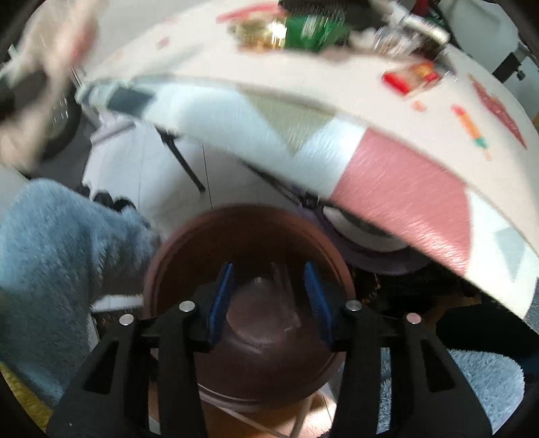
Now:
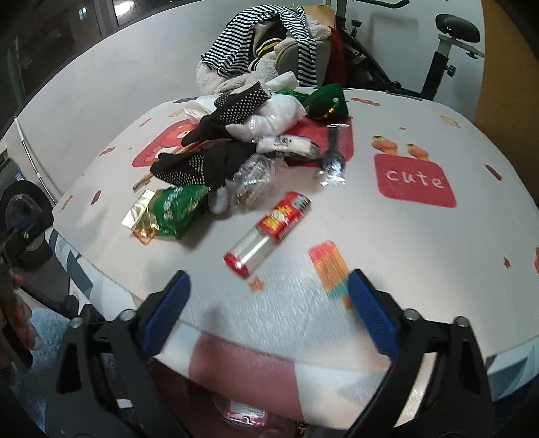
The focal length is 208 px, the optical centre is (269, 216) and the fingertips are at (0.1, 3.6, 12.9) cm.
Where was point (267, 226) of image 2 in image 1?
[419, 71]
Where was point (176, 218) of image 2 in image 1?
[320, 35]
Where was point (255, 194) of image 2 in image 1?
[401, 48]
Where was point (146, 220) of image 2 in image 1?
[270, 34]
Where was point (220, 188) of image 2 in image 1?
[367, 29]
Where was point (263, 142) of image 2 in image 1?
[407, 18]
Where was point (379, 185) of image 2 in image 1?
[480, 99]
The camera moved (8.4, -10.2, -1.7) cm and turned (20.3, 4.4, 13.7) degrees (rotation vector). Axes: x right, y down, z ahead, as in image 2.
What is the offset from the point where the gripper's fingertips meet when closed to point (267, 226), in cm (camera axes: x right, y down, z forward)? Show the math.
Same point in image 1: (419, 71)
Lens distortion: too large to triangulate
Estimated depth ≈ 16.1 cm
Right of the camera = (x − centre x) × depth ÷ focal length = (267 − 269) × 16.1 ÷ 208 = -0.2 cm
Down from the camera = (y − centre y) × depth ÷ focal length = (226 − 216) × 16.1 ÷ 208 = 0.8 cm
From the fingertips = (right, down, depth) − fingertips = (-0.2, 0.8, 16.1) − (0.1, 3.6, 12.9) = (-0.3, -2.8, 3.2) cm
Is that point where the fingertips would close? no
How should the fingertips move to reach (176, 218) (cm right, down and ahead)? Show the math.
Same point in image 1: (320, 35)
Lens distortion: too large to triangulate
Estimated depth ≈ 16.9 cm
Right of the camera ≈ -8.2 cm
Down from the camera ≈ 0.2 cm
From the fingertips = (right, down, depth) − fingertips = (-8.2, 0.2, 16.9) − (0.1, 3.6, 12.9) = (-8.3, -3.4, 4.0) cm
Is that point where the fingertips would close? no
